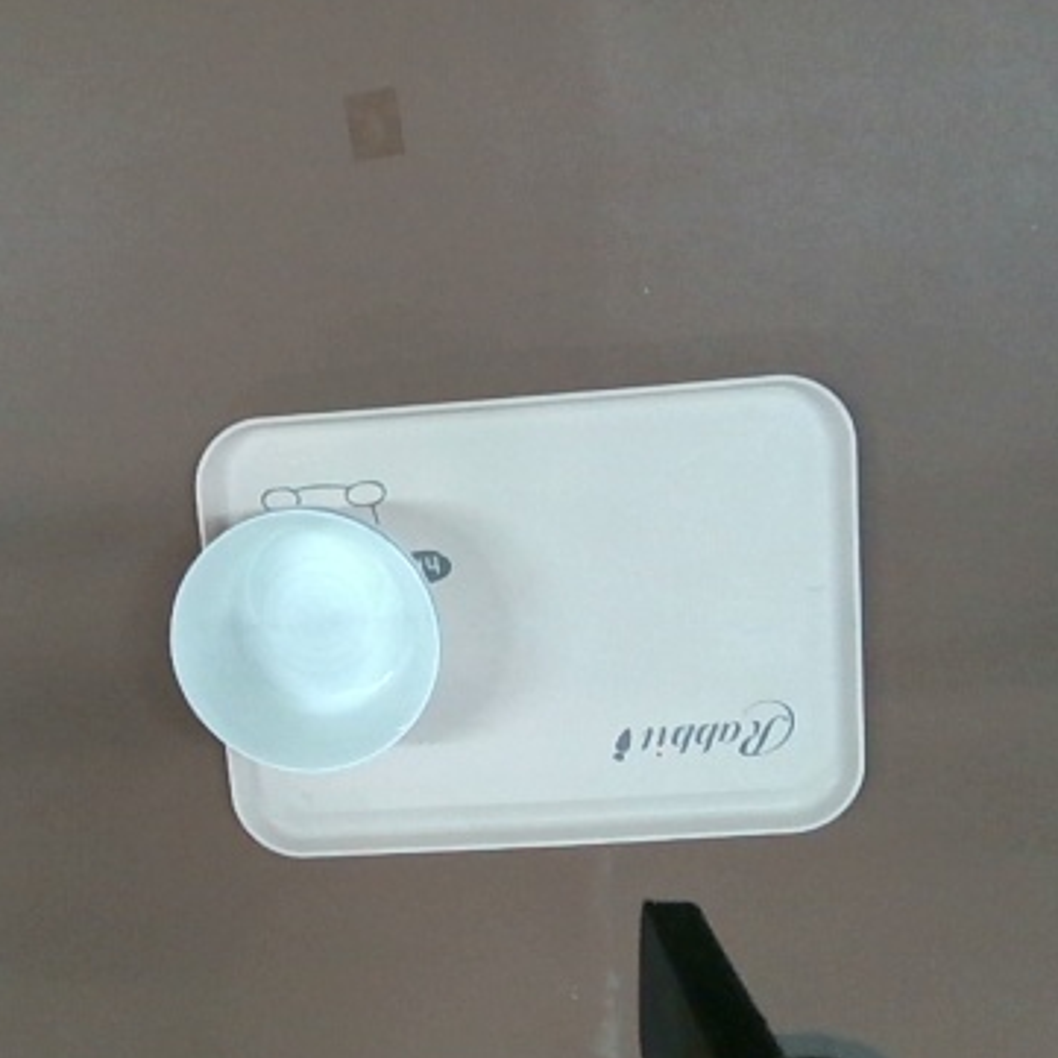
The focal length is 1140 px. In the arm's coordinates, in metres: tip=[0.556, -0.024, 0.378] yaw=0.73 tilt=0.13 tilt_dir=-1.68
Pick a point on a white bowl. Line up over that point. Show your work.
White bowl: at (303, 616)
Going straight down, the gripper lands at: (438, 485)
Offset right in the image ≈ -0.064 m
Offset up in the image ≈ -0.061 m
Image right, in the arm's axes = (cos(yaw), sin(yaw)) = (cos(0.73), sin(0.73)) = (0.745, 0.667)
Image up, in the arm's axes = (-sin(yaw), cos(yaw)) = (-0.667, 0.745)
Move = offset right · image right + offset up · image up = -0.064 · (0.745, 0.667) + (-0.061) · (-0.667, 0.745) = (-0.007, -0.088) m
New position = tip + move = (0.556, -0.024) + (-0.007, -0.088) = (0.549, -0.112) m
Length of the move = √((-0.007)² + (-0.088)²) = 0.088 m
Already lined up (within 0.02 m)? 0.088 ≥ 0.02, so no
